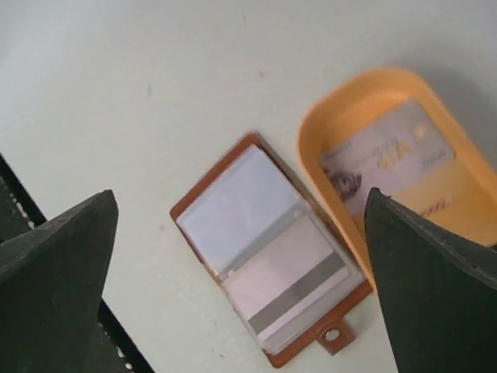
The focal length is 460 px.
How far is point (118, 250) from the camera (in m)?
0.421
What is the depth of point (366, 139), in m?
0.348
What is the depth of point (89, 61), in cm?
48.8
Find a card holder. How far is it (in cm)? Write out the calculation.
Pixel: (254, 224)
Opposite edges: (214, 167), (339, 350)
Size in the image = √((339 − 214)² + (350 − 167)²) = 222 px
True size ≈ 17.3 cm
Distance = focal length × true size / size in the image = 460 × 17.3 / 222 = 35.8 cm
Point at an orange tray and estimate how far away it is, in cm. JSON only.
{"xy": [381, 88], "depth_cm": 34.8}
